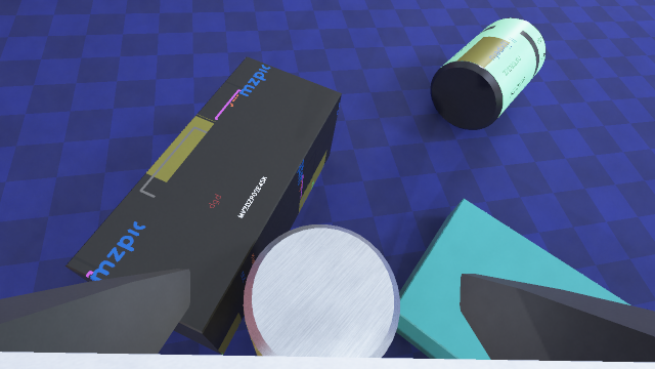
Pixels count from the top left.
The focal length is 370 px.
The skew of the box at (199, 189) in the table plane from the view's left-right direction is 67 degrees.
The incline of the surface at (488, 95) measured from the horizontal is 89 degrees.
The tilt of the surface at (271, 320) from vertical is 90 degrees.
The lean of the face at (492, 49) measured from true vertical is 82 degrees.
